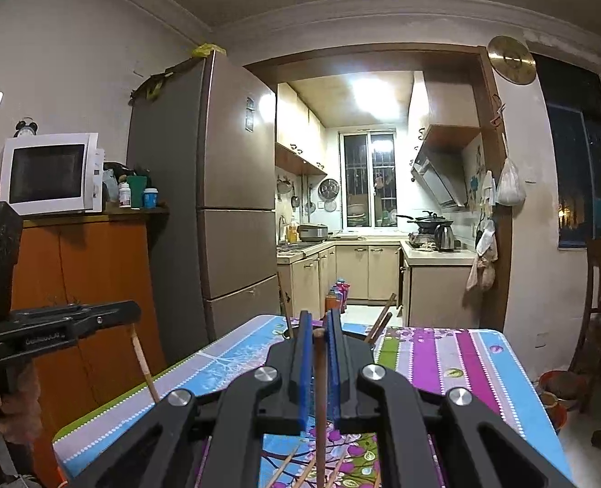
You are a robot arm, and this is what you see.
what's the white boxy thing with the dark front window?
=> a microwave
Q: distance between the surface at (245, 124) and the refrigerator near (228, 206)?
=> My estimate is 41.1 cm.
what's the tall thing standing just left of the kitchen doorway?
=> a refrigerator
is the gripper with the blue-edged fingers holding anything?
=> yeah, it's got a thin brown stick upright between its fingers.
